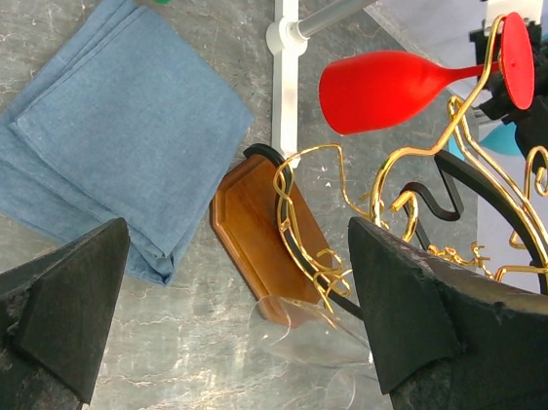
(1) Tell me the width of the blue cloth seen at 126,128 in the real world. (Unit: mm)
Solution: ~204mm
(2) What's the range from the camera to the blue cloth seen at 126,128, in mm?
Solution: ~374mm
